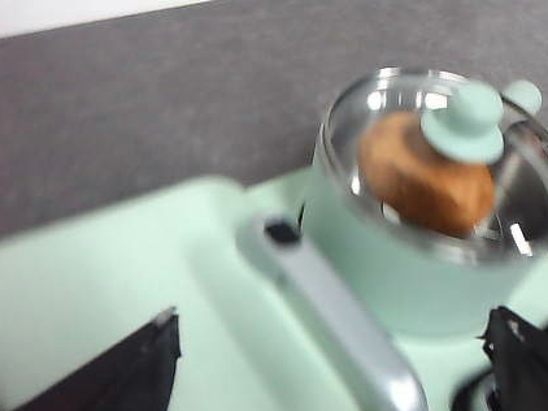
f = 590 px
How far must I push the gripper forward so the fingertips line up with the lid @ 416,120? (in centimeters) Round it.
~25 cm.

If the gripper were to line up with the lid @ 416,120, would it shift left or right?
Right.

